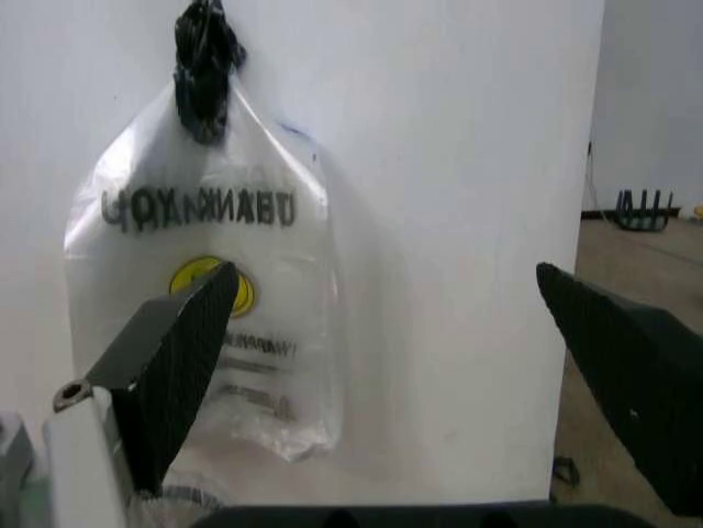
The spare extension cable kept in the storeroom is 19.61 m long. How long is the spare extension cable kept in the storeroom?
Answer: 19.61 m
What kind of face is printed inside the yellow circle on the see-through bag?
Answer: Smiley
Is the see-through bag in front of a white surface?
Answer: Yes, it is
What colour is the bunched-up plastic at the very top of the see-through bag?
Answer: Black
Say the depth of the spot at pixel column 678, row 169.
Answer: 230.7 centimeters
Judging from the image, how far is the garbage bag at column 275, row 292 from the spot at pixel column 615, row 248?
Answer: 224.2 centimeters
